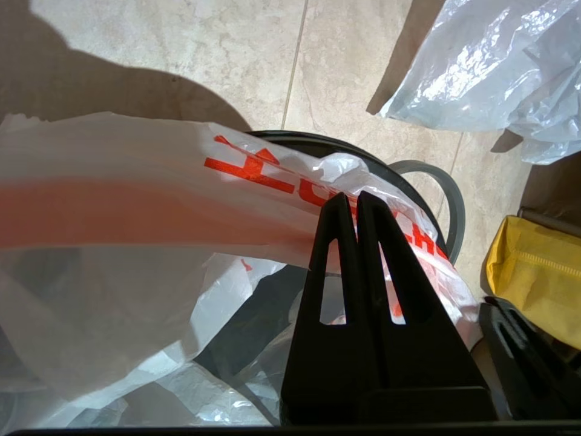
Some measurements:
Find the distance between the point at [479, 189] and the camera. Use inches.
~25.4 in.
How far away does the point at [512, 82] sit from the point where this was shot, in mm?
~490 mm.
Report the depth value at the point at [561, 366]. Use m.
~0.206 m.
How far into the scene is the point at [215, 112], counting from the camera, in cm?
~42.0 cm.
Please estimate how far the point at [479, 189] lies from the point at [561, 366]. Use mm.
~490 mm.
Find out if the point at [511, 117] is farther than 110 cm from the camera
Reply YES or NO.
NO.
